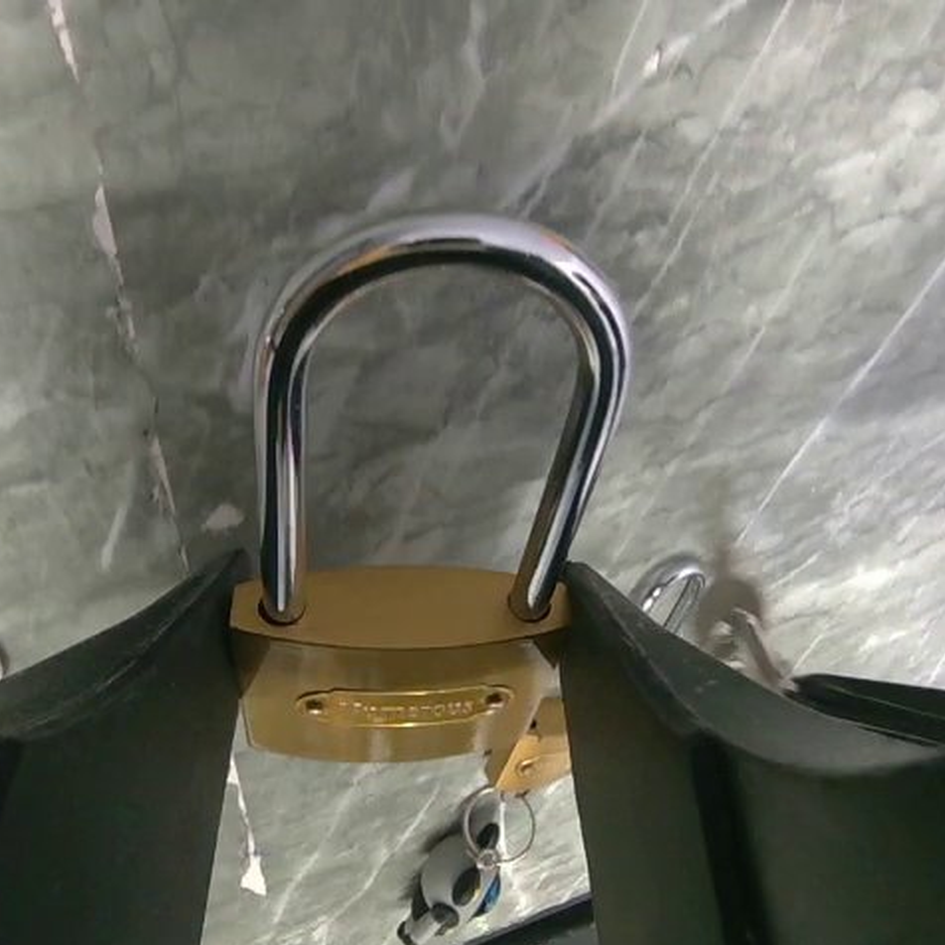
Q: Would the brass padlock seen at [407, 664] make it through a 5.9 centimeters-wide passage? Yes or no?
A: yes
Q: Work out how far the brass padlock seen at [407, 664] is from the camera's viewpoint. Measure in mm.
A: 120 millimeters
